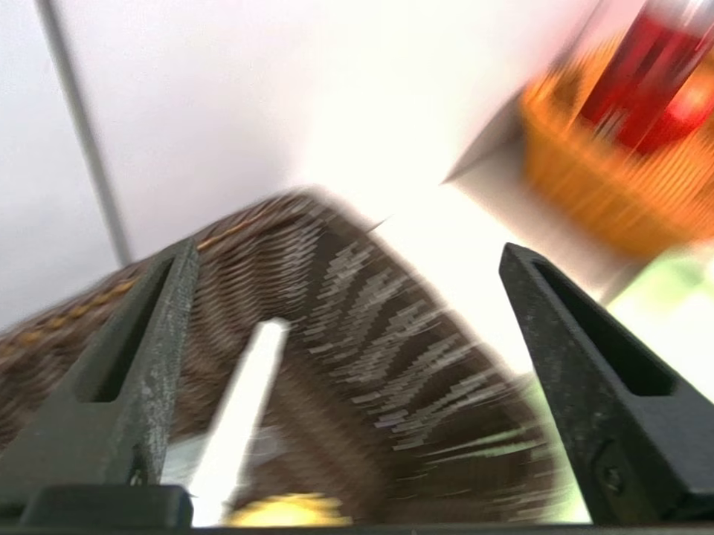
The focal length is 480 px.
1. What's the z-distance of the pen at (239, 408) from the camera?
1. 56 cm
2. 28 cm
2
2. Which one is farther, camera-wise: the basket at (372, 349) or point (630, 79)?
1. point (630, 79)
2. the basket at (372, 349)
1
3. How far away does point (672, 468) sit from the point where this was shot?
1. 7 cm
2. 28 cm
3. 56 cm
4. 14 cm
1
4. Which is nearer to us in this shot, point (58, 209) or point (437, 321)?
1. point (58, 209)
2. point (437, 321)
1
